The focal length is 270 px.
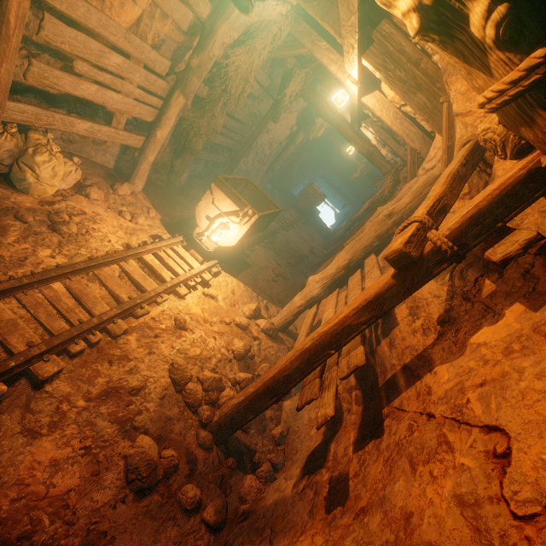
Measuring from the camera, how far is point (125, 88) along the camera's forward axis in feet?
13.5

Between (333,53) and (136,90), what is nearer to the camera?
(136,90)

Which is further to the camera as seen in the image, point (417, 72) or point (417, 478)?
point (417, 72)

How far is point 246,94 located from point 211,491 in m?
6.67

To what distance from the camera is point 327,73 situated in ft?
20.6

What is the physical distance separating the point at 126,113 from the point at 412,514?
577 centimetres

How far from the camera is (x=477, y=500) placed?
113 centimetres

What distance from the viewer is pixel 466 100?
9.38 ft

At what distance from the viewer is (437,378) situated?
202cm

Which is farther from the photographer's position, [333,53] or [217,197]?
[333,53]

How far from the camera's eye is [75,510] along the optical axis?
2051mm

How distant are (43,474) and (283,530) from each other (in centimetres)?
183

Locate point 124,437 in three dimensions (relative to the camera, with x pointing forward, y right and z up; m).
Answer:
(2.50, -1.36, -1.51)

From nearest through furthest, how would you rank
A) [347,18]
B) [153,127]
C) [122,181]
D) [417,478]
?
[417,478] < [347,18] < [153,127] < [122,181]

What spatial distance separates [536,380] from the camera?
4.23 feet

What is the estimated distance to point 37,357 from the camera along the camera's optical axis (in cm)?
239

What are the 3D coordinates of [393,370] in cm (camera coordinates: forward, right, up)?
(258, 114, -92)

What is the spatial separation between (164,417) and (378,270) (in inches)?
116

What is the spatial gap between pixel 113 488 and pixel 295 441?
6.85 ft

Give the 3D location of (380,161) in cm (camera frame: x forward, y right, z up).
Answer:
(755, 298, 308)

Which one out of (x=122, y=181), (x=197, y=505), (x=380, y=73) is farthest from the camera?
(x=122, y=181)

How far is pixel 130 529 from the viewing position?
2141 millimetres

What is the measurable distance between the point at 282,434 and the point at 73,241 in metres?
3.74
